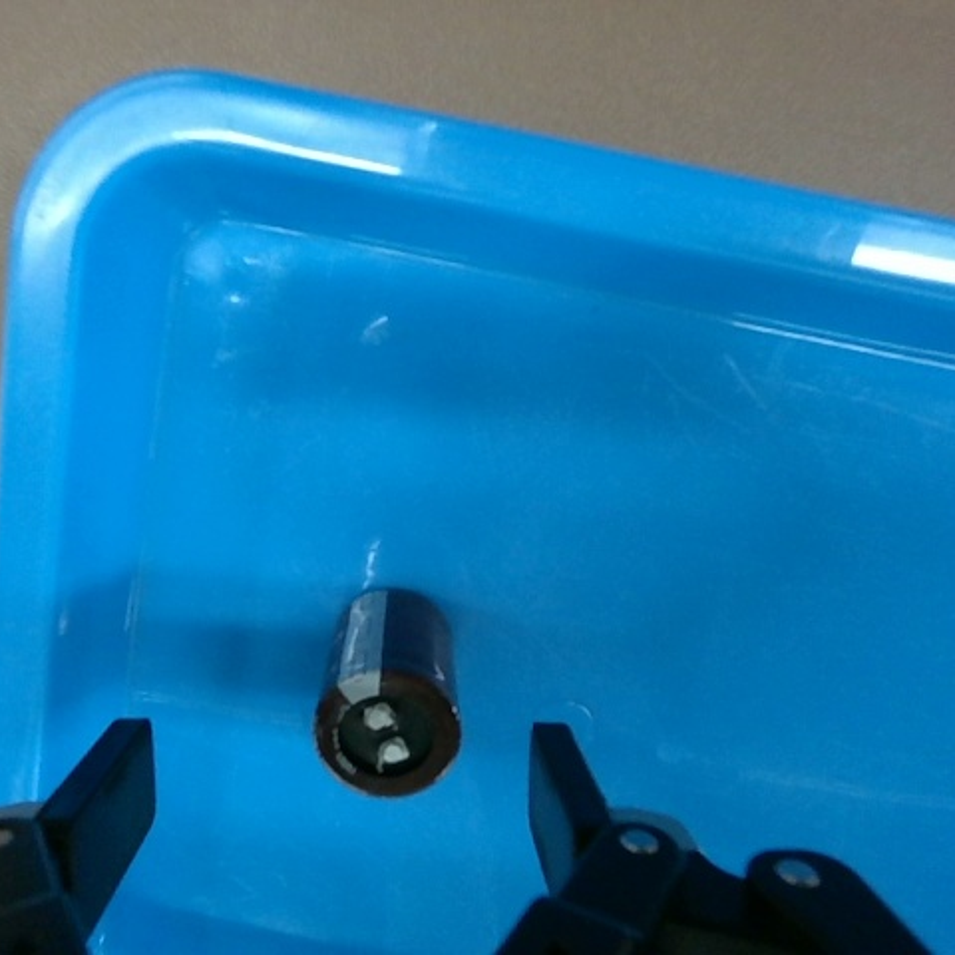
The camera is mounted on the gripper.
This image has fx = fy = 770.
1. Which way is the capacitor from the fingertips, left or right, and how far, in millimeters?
Right by 10 millimetres
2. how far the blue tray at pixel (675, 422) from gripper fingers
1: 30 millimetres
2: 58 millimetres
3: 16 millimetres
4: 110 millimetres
4
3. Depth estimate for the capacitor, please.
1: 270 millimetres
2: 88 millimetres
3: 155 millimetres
3
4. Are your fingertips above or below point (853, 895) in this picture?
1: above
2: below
1
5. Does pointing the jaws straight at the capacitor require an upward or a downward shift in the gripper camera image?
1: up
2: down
1
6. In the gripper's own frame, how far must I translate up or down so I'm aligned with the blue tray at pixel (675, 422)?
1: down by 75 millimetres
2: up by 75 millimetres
2
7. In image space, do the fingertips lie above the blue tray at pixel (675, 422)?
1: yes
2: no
2
